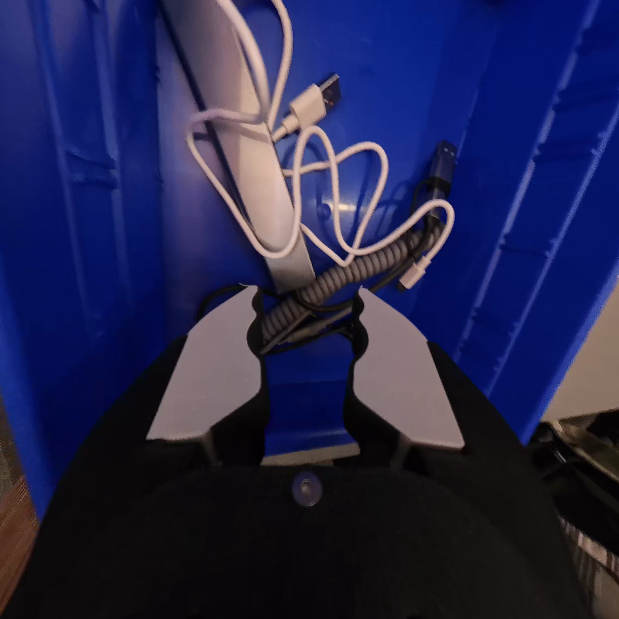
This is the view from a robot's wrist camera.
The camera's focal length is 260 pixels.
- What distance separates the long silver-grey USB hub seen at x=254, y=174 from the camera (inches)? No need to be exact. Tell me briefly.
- 5 inches.
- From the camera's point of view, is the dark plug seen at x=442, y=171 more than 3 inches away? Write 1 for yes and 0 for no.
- 1
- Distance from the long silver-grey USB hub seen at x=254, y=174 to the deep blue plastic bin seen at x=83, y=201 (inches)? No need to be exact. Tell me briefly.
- About 3 inches apart.
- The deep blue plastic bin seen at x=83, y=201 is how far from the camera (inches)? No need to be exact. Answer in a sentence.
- I'd say 3 inches.
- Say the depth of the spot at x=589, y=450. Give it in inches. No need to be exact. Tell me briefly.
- Close to 20 inches.
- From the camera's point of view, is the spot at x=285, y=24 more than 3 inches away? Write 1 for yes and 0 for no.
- 1
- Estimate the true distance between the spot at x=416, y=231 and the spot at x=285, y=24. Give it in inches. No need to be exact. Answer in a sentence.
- My estimate is 5 inches.
